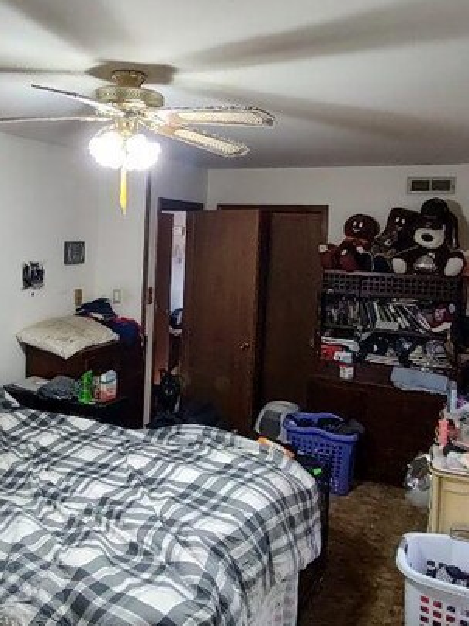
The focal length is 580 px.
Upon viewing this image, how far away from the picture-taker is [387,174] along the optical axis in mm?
4872

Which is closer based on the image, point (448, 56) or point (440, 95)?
point (448, 56)

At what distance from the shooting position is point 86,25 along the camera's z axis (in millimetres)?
1529

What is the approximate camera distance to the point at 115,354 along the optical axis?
409cm

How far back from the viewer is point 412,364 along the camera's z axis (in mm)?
4502

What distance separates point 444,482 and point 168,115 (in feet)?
6.50

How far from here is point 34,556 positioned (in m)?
1.93

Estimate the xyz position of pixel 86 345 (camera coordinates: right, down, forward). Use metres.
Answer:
(-0.99, 0.20, 3.75)

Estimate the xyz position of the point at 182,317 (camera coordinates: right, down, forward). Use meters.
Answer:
(-0.49, 0.02, 5.13)

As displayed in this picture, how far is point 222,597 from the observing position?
6.18 ft

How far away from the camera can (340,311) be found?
482cm

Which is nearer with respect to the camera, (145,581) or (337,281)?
(145,581)

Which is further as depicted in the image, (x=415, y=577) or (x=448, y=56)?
(x=415, y=577)

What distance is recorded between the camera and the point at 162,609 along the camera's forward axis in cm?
167

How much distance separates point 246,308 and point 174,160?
134 cm

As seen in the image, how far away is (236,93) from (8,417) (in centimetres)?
206

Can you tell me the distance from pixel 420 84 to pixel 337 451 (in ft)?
8.73

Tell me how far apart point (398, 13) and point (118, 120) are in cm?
101

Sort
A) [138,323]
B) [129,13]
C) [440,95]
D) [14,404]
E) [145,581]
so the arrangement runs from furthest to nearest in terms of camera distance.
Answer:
[138,323]
[14,404]
[440,95]
[145,581]
[129,13]

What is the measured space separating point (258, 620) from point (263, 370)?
320cm

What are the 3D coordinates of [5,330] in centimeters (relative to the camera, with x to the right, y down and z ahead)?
(-149, 10, 360)

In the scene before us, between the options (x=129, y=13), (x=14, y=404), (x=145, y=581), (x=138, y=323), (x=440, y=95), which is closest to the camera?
(x=129, y=13)

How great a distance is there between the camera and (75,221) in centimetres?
416
